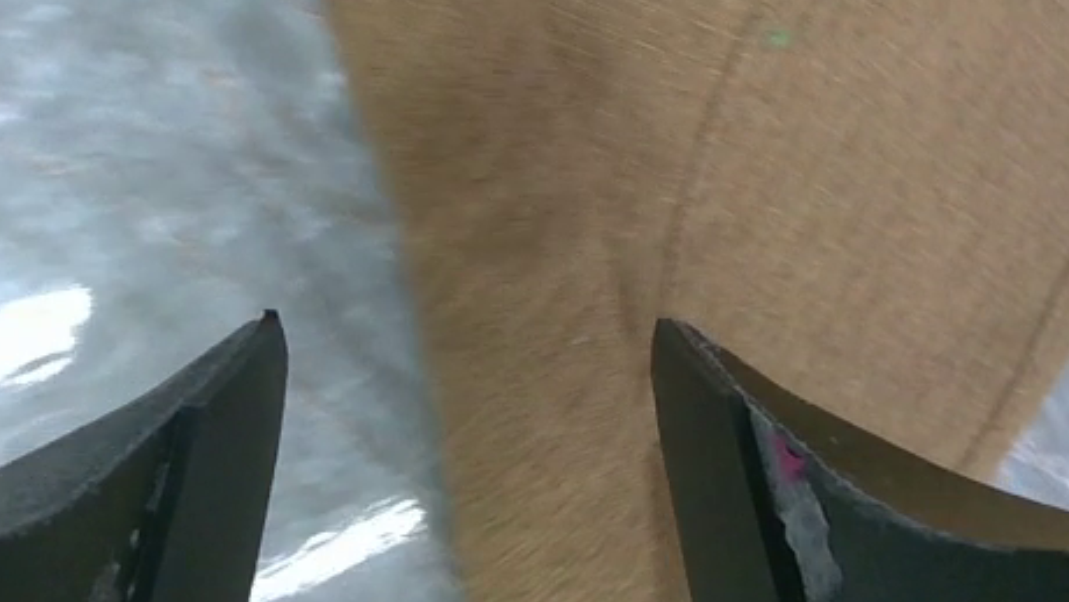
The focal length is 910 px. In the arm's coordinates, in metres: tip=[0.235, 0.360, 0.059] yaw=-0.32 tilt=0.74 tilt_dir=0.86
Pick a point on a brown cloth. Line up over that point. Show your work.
Brown cloth: at (786, 17)
Where the gripper would land: (396, 277)
Gap right in the picture ≈ 0.093 m
Gap up in the picture ≈ 0.054 m
Picture right, in the arm's axes = (cos(yaw), sin(yaw)) = (cos(-0.32), sin(-0.32)) = (0.949, -0.315)
Picture up, in the arm's axes = (-sin(yaw), cos(yaw)) = (0.315, 0.949)
Move = gap right × picture right + gap up × picture up = 0.093 × (0.949, -0.315) + 0.054 × (0.315, 0.949) = (0.105, 0.022) m
Goal = tip + move = (0.235, 0.360) + (0.105, 0.022) = (0.340, 0.382) m
Length of the move = √(0.105² + 0.022²) = 0.107 m
Lined up already (within 0.02 m)? 0.107 ≥ 0.02, so no
